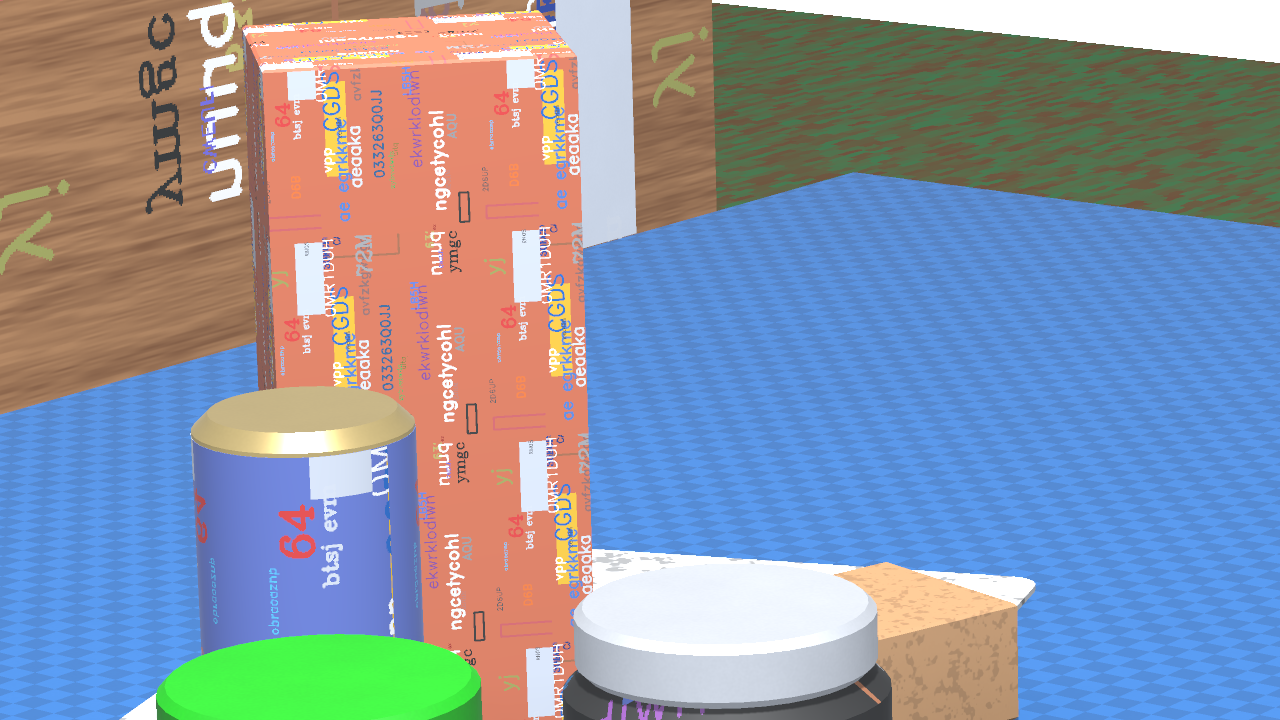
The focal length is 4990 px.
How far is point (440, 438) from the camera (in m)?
1.274
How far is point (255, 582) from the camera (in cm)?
116.4
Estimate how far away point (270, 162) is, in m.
1.251
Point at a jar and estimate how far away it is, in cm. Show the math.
Pixel: (727, 647)
Opposite edges: (574, 641), (877, 641)
Apparent size = 877 − 574 = 303 px
Physical size ≈ 6.9 cm
Depth = focal length × physical size ÷ apparent size = 4990 × 6.9 ÷ 303 = 113.6 cm
